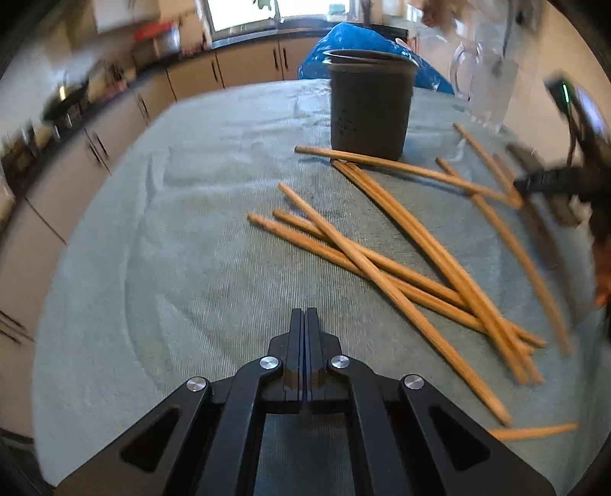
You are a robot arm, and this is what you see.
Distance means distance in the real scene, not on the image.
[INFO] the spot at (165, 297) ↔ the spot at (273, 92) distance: 0.362 m
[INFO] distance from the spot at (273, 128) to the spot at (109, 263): 0.229 m
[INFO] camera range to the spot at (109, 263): 0.157 m
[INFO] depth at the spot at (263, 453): 0.086 m
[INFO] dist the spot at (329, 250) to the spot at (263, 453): 0.125 m
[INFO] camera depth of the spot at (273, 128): 0.248 m
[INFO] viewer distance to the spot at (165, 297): 0.138 m
